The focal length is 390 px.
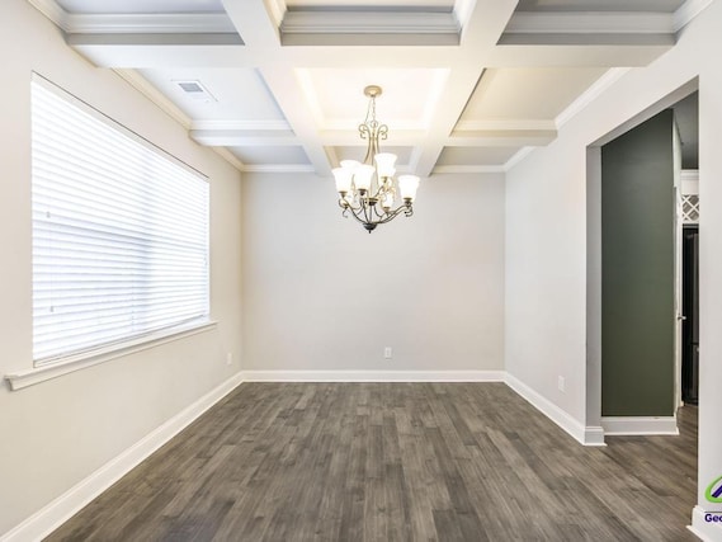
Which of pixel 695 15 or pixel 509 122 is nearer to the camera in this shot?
pixel 695 15

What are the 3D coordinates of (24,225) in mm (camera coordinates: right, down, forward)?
(-1630, -222, 1955)

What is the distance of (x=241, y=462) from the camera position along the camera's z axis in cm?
280

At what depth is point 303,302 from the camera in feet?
16.3

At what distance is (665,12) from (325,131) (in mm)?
2431

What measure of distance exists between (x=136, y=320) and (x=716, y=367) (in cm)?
355

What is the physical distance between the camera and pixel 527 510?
216 centimetres

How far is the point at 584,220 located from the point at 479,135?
3.86 ft

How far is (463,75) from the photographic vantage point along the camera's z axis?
2393mm

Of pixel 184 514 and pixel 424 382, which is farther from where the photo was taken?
pixel 424 382

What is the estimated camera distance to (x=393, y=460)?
2.78 m

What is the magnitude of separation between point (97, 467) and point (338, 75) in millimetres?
2943

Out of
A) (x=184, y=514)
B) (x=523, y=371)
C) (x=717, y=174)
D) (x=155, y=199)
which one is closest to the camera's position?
(x=717, y=174)

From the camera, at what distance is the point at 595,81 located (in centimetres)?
273

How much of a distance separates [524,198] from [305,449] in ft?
11.2

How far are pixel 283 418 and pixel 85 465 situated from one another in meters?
1.62

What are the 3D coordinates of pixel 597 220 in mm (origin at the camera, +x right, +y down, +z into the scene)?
(1860, -399, 2993)

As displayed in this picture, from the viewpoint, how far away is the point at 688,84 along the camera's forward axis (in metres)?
2.02

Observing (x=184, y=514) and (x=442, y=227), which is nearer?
(x=184, y=514)

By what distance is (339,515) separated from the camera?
2155 millimetres

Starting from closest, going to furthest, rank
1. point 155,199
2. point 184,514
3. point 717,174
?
point 717,174 → point 184,514 → point 155,199

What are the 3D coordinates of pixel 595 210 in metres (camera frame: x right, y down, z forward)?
(1.85, -0.48, 2.99)

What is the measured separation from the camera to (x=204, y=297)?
405cm
